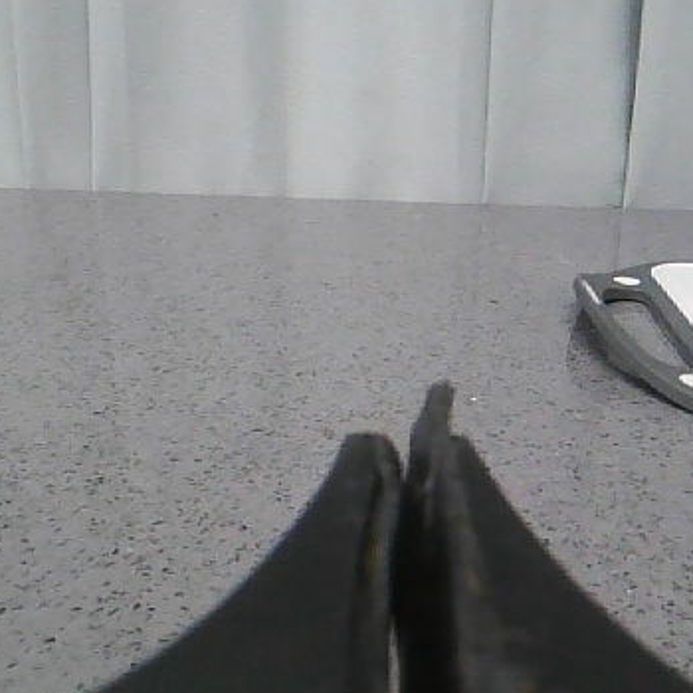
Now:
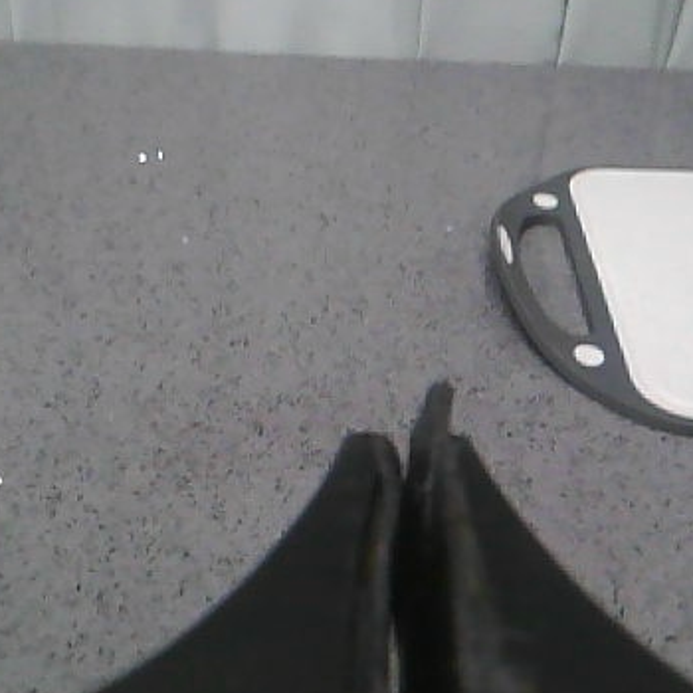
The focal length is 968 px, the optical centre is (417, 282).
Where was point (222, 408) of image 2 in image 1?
[288, 418]
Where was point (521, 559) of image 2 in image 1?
on the gripper
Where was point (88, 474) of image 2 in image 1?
[134, 464]
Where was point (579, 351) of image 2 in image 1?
[685, 378]
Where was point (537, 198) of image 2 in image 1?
[618, 279]
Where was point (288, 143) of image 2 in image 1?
[355, 249]
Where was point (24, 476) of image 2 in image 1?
[63, 464]
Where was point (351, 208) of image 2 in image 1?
[422, 289]
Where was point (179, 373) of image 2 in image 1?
[240, 392]
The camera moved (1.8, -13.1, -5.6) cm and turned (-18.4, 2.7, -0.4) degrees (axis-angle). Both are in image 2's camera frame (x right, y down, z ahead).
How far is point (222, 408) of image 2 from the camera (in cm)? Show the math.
Match in image 1: (288, 418)
Lens distortion: small
Corrected for the turn = (288, 418) rotated by (18.4, -2.7, 0.4) degrees = (240, 103)
Disparity in y = 103 - 408 = -305 px
Pixels from centre = 103 - 282 = -179 px
Depth = (focal length * move down - pixels from centre * move ahead) / disparity = (968 * (-13.1) - (-179) * (-5.6)) / (-305) = (-12680.8 - 1002.4) / (-305) = -13683.2 / (-305) = 44.9 cm
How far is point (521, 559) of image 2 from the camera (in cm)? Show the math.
Match in image 1: it moves with the camera, so can't triangulate
Depth ~ 9.0 cm
